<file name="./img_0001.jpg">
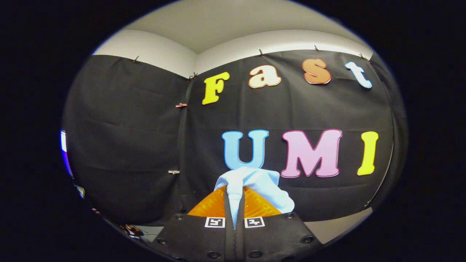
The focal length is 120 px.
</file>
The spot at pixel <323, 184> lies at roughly 49.0 cm from the camera.
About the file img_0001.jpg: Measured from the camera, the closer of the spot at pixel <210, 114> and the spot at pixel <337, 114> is the spot at pixel <337, 114>.
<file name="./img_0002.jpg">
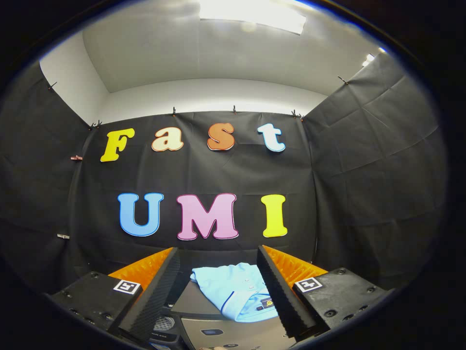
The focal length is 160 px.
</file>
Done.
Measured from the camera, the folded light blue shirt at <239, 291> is 31.5 cm away.
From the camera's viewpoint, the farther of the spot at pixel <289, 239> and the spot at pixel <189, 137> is the spot at pixel <189, 137>.
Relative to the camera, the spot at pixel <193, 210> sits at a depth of 89.3 cm.
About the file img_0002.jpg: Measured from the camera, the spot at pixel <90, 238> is 68.4 cm away.
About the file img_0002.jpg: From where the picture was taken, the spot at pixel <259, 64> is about 190.1 cm away.
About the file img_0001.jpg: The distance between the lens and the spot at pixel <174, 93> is 109.6 cm.
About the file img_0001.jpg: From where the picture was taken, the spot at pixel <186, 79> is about 124.4 cm away.
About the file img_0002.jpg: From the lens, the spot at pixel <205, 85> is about 206.4 cm away.
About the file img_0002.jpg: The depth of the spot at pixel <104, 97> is 165.2 cm.
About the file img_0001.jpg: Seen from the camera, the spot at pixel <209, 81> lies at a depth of 106.4 cm.
